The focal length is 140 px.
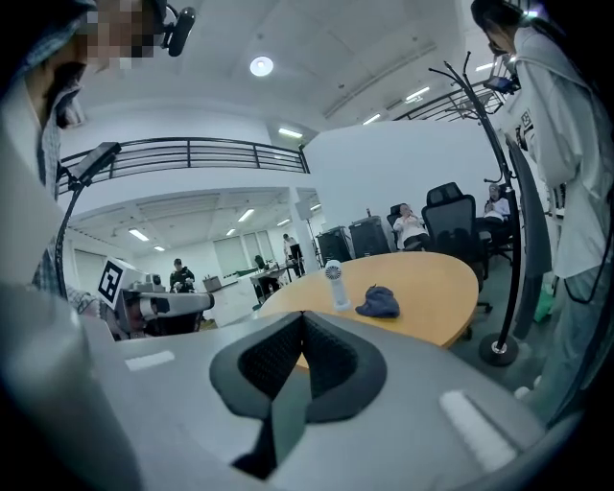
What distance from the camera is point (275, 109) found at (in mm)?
3479

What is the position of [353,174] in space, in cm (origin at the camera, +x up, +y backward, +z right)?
(152.8, -295.9, 105.4)

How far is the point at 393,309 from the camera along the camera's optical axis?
0.324 meters

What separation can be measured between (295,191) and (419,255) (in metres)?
3.093

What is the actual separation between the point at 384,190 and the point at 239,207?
373.5cm

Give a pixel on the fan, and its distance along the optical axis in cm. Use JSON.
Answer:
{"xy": [334, 283], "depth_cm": 46.5}

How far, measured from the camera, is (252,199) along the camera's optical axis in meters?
3.849

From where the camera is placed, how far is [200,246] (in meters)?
5.185

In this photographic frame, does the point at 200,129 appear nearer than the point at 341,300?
No

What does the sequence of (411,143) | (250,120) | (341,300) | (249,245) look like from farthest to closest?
(249,245) > (250,120) > (411,143) > (341,300)

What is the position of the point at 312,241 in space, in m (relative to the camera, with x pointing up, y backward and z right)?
(0.033, -3.353, 0.142)

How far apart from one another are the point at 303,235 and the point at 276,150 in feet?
8.208

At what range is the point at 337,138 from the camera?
9.796ft

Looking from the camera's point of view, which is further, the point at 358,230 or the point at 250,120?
the point at 250,120

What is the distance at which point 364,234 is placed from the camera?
245.9 cm

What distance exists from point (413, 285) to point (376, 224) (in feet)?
7.070

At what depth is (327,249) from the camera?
301.3cm

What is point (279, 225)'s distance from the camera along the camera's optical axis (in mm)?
6052
